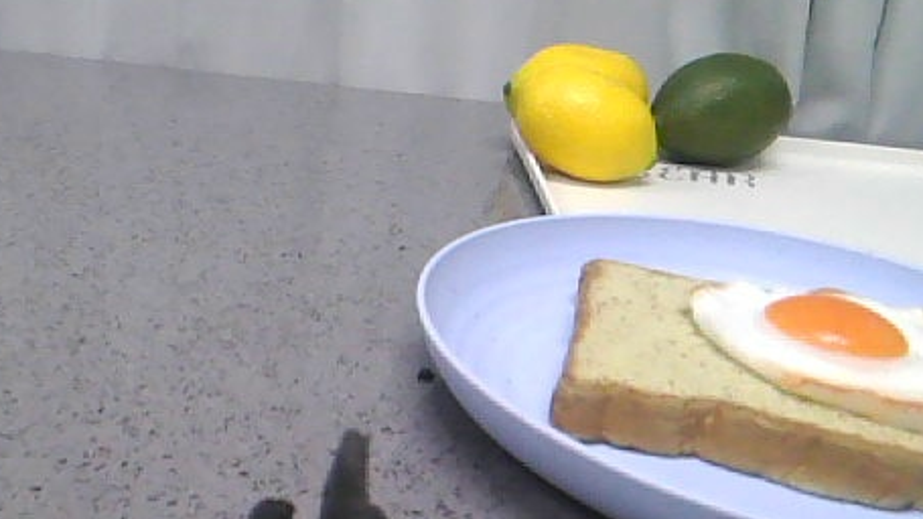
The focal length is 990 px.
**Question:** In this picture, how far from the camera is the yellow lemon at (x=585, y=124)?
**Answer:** 53.9 cm

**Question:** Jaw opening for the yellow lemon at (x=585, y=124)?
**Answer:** 5.5 cm

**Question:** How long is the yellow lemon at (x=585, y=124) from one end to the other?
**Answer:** 8.3 cm

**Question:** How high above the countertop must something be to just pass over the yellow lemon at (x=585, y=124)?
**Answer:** 5.4 cm

